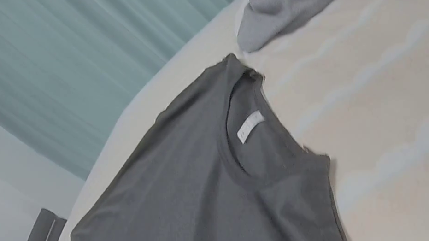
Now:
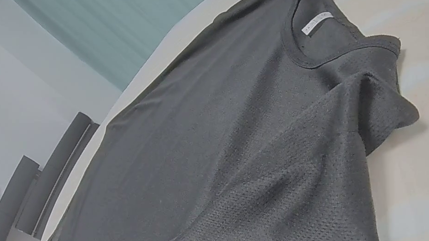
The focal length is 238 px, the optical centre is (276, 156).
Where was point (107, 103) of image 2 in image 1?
[69, 197]
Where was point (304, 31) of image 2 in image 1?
[239, 136]
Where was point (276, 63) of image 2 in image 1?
[218, 178]
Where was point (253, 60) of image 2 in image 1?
[197, 172]
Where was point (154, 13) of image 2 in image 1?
[103, 99]
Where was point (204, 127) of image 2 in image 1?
out of view
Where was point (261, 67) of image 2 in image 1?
[205, 182]
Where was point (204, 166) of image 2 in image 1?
out of view
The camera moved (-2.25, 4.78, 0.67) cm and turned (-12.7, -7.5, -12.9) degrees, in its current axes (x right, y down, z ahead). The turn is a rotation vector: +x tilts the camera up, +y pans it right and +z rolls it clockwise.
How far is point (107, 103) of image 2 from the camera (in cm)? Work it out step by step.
Same point in image 1: (69, 197)
Lens distortion: too large to triangulate
Depth ≈ 222.1 cm
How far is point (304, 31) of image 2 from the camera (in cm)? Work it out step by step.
Same point in image 1: (239, 136)
Lens distortion: too large to triangulate
Depth ≈ 20.9 cm
